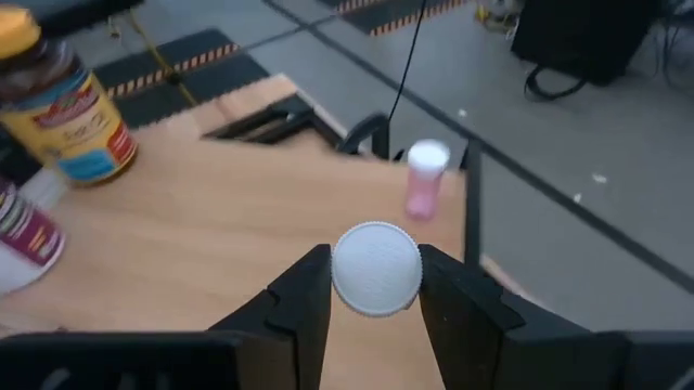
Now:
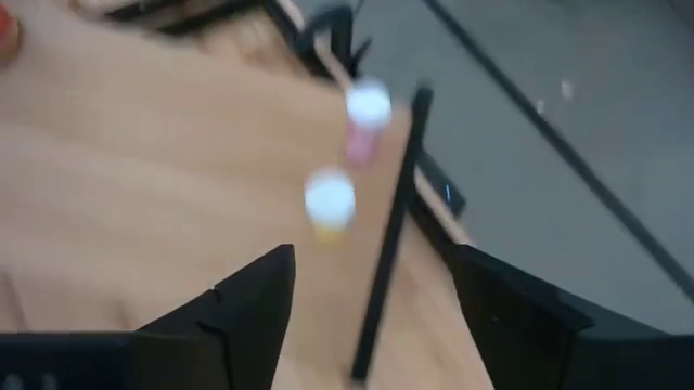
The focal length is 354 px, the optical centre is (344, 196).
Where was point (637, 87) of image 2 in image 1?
[673, 170]
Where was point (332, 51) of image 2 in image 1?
[374, 153]
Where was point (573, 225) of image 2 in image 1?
[658, 320]
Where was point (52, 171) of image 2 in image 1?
[155, 247]
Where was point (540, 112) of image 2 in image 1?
[577, 202]
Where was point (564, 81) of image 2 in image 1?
[595, 173]
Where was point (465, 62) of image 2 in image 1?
[491, 167]
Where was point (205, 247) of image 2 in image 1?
hidden
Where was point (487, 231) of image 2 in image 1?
hidden
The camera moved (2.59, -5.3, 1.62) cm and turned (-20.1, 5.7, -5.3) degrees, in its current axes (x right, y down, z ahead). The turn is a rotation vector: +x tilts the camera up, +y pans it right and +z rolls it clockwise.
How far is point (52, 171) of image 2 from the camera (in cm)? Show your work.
Match in image 1: (155, 247)
Lens distortion: small
Without the rotation = (155, 247) rotated by (20.1, -5.7, 5.3) degrees = (104, 100)
Parallax in y = 100 - 171 = -71 px
Pixels from centre = 100 - 196 = -96 px
Depth = (focal length * move down - pixels from centre * move ahead) / parallax = (354 * (-5.3) - (-96) * 1.62) / (-71) = (-1876.2 - (-155.52)) / (-71) = -1720.68 / (-71) = 24.2 cm
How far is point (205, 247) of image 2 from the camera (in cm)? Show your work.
Match in image 1: hidden, so can't triangulate
Depth by eye ≈ 23.5 cm
